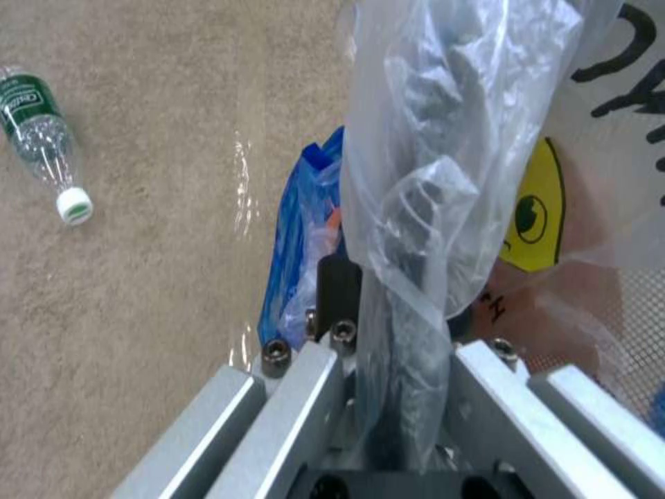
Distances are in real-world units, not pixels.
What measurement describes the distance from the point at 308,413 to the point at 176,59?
1.744ft

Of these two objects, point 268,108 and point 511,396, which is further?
point 268,108

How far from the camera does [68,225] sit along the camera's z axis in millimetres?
399

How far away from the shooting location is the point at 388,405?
3.42 inches

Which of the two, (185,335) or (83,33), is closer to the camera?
(185,335)

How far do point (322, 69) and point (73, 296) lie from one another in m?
0.39

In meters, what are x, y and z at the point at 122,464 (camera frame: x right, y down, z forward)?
(-0.206, 0.159, 0.329)

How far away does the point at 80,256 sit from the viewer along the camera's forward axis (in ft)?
1.28

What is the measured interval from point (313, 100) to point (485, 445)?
0.47 meters

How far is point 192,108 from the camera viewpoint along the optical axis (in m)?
0.47

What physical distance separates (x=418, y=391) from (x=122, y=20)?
61.3cm

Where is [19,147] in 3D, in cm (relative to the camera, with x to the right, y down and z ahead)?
(-35.2, -8.6, 37.6)

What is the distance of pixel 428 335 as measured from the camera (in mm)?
83

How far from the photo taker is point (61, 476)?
0.32 metres

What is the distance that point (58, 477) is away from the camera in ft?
1.05

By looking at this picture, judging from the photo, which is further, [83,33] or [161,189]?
[83,33]

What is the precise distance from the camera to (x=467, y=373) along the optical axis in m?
0.08
